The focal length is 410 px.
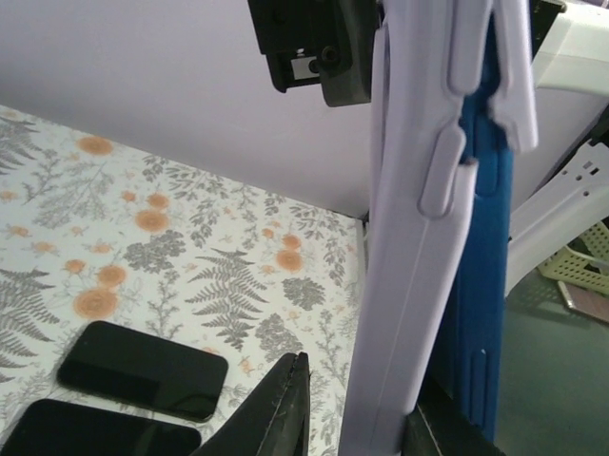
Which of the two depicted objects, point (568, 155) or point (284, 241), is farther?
point (568, 155)

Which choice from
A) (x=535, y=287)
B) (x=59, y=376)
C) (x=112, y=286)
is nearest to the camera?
(x=59, y=376)

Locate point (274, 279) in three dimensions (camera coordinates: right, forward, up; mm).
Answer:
(-39, 572, -71)

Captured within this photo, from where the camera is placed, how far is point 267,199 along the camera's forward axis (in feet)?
2.295

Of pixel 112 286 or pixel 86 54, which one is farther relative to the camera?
pixel 86 54

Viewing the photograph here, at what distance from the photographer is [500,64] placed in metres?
0.051

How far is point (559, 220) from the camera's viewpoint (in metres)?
0.386

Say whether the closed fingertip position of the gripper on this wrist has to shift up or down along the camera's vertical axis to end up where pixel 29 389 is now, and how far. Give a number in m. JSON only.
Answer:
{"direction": "down", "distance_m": 0.109}

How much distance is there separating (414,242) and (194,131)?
706 millimetres

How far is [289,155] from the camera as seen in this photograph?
737 millimetres

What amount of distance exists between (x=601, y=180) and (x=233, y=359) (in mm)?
419

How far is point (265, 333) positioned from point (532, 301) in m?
0.525

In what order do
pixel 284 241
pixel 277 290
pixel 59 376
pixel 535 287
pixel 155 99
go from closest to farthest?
pixel 59 376
pixel 277 290
pixel 284 241
pixel 155 99
pixel 535 287

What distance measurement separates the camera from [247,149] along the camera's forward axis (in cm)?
73.4

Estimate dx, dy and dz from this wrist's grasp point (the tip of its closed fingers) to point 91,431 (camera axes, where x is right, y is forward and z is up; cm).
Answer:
(-19.1, 27.3, -14.0)

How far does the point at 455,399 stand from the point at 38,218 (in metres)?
0.565

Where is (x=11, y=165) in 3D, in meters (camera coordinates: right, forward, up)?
(-0.377, 0.566, 0.081)

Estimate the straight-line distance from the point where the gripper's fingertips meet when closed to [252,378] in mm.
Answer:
392

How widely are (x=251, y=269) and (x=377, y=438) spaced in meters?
0.507

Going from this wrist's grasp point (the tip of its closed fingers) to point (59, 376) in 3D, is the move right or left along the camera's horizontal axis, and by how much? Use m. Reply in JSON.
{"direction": "left", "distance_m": 0.232}

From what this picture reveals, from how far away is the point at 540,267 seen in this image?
0.802 metres

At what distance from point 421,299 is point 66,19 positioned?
730 mm

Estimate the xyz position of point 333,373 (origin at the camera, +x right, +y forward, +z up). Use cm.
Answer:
(3.6, 49.5, -17.6)

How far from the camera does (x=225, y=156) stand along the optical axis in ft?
2.438

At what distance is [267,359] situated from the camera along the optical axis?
48.0cm

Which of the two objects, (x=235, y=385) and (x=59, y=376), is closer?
(x=59, y=376)

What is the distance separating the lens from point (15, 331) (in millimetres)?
417
